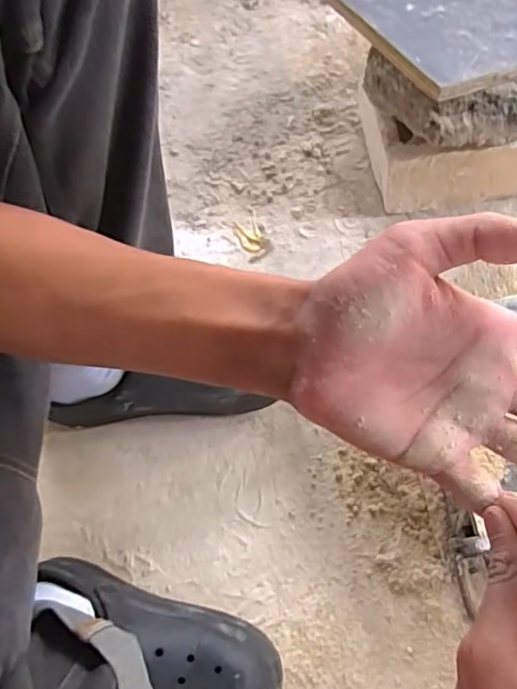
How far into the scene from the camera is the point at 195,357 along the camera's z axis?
0.287 meters

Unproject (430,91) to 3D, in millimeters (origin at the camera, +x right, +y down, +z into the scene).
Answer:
(181, -258, 566)

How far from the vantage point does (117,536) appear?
63.2 centimetres

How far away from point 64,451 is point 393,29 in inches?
22.99

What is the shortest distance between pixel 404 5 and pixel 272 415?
49.5cm

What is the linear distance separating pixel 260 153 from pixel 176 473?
0.439m

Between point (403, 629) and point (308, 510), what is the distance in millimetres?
157

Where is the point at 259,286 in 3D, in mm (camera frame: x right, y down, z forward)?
(4, -27, 274)

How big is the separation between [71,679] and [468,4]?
0.784m

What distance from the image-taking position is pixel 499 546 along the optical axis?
220mm

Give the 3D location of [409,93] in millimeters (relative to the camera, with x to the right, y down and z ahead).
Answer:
(171, -272, 605)

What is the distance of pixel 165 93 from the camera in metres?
0.854

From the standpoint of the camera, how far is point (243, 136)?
0.813m

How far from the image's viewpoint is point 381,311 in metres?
0.230

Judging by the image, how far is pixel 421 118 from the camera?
1.991 ft

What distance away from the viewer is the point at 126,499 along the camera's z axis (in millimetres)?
643

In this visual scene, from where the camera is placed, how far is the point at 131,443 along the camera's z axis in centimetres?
66.4

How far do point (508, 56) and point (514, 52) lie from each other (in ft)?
0.070
